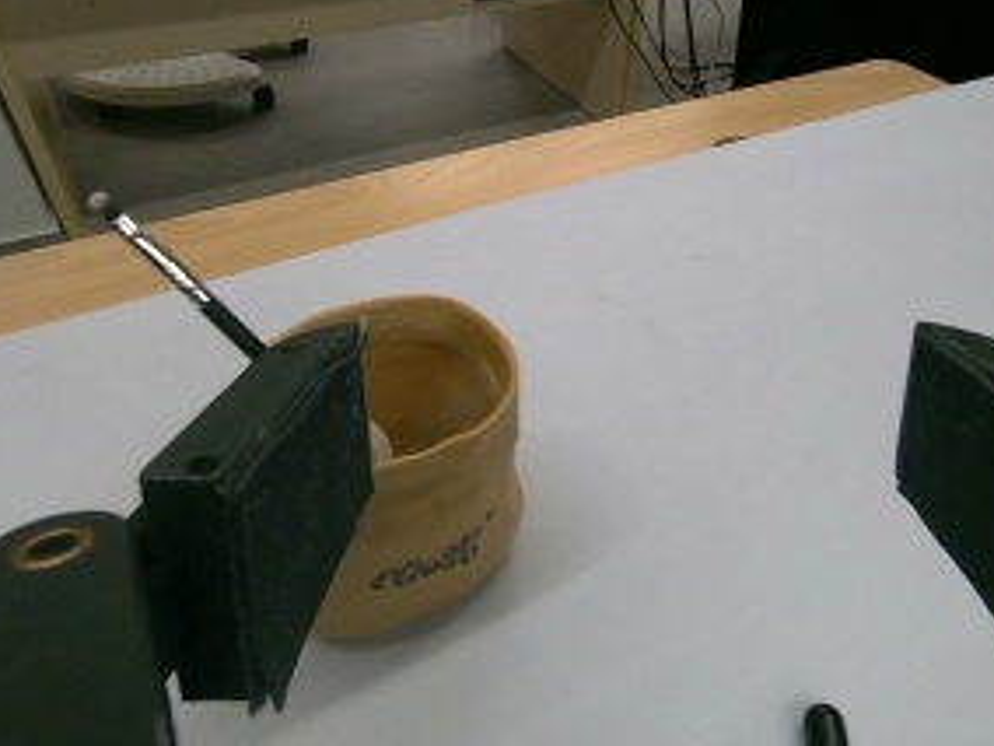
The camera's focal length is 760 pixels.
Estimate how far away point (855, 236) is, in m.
0.423
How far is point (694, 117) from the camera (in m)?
0.567
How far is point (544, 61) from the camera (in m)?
2.015
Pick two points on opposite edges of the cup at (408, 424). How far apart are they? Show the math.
Real size ≈ 9.6 cm
Opposite edges: (393, 300), (431, 613)
Apparent size = √((431 - 393)² + (613 - 300)²) = 315 px
